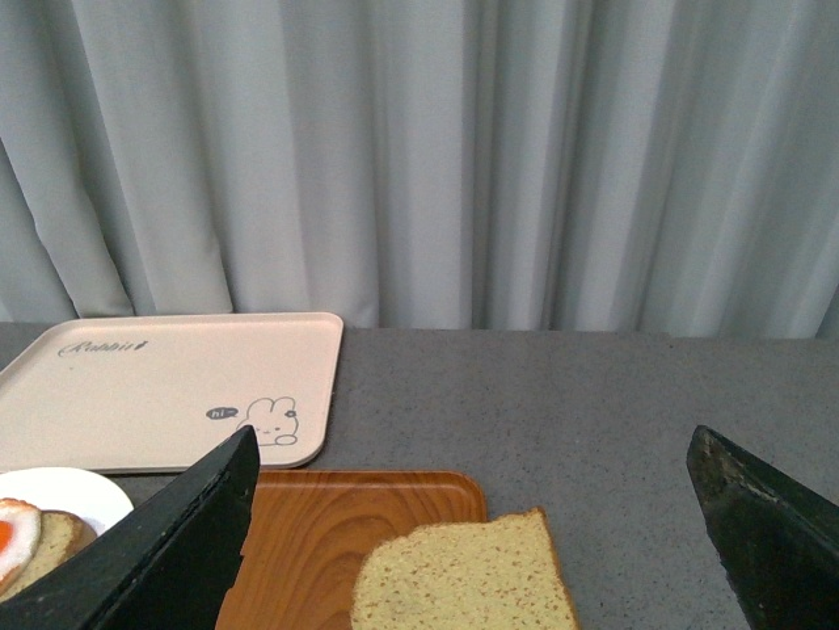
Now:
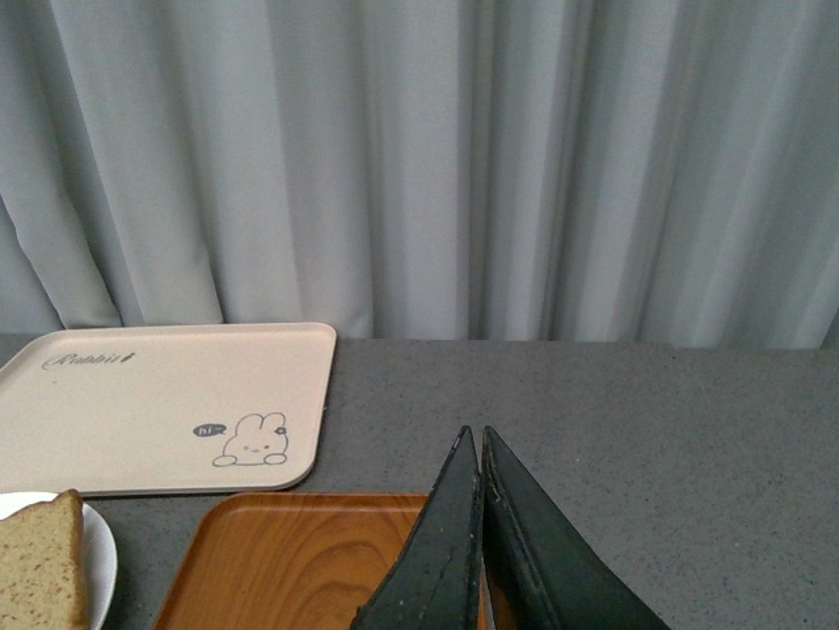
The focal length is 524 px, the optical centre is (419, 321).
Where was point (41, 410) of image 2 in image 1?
[59, 394]
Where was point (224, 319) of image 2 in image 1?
[234, 309]
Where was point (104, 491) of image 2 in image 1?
[122, 469]
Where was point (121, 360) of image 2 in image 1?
[134, 348]
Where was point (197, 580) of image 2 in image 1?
hidden
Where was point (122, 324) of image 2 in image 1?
[135, 314]
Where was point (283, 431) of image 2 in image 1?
[293, 414]
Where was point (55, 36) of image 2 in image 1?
[75, 33]
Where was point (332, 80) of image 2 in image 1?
[341, 76]
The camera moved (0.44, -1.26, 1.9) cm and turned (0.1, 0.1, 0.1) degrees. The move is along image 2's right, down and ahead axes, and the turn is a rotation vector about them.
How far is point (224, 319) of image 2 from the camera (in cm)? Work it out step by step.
In image 1: (234, 309)
Lens distortion: small
Corrected for the turn = (234, 309) rotated by (-0.1, -0.1, -0.1) degrees = (233, 310)
Disparity in x = 233 - 224 = 9 px, too small to triangulate
Depth by eye ≈ 68.6 cm
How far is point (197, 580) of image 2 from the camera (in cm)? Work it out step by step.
In image 1: hidden, so can't triangulate
Depth by eye ≈ 38.1 cm
